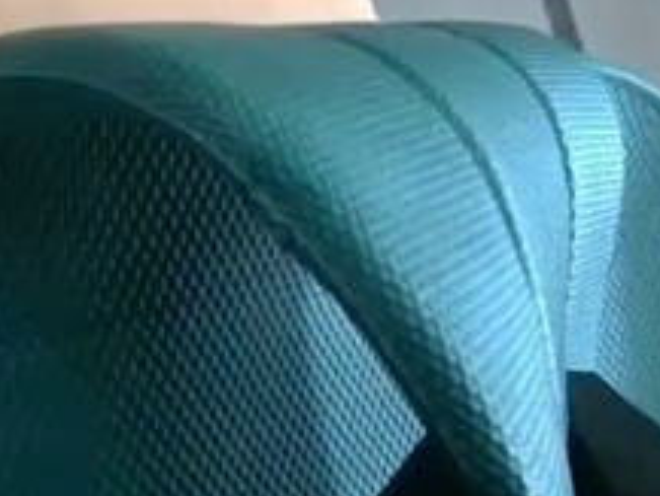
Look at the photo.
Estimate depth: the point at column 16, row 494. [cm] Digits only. 10.9
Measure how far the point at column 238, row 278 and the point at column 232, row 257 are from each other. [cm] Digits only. 0.3
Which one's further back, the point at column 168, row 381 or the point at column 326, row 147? point at column 168, row 381
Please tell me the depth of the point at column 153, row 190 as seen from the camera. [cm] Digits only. 10.6
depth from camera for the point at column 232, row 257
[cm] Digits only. 11.1
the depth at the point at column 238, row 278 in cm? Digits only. 11.2
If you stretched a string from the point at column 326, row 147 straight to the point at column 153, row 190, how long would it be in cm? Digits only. 3.7
